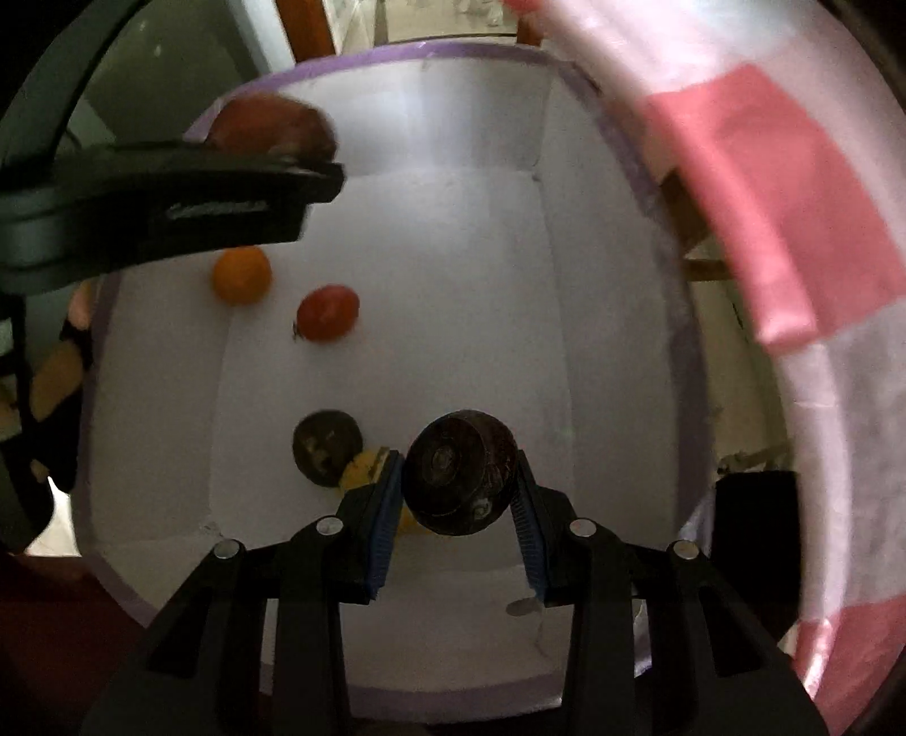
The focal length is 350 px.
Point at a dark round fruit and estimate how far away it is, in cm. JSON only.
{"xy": [461, 471], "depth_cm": 10.3}
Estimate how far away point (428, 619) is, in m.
0.143
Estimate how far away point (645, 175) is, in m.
0.102
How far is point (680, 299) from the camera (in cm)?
9.2
